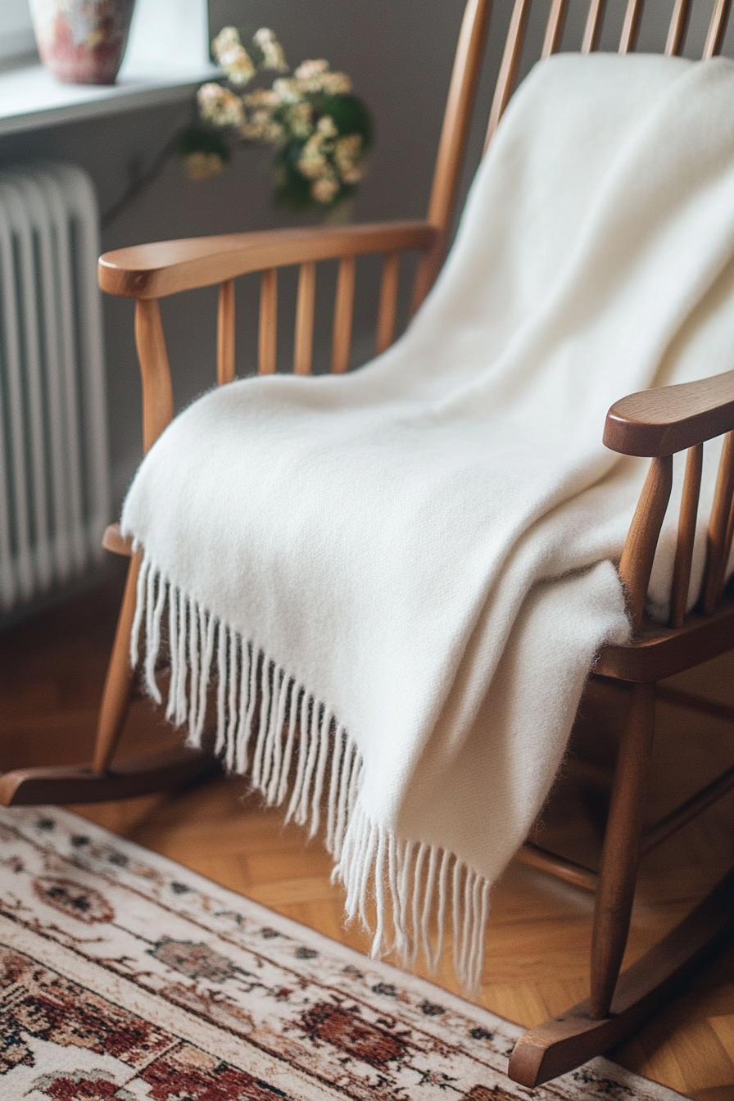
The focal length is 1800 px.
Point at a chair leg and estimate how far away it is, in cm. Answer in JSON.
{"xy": [622, 849], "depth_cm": 171.9}
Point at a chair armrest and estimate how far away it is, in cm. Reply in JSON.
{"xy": [247, 255], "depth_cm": 195.4}
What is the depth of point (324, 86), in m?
2.400
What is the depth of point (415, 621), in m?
1.688
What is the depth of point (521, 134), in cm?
213.7
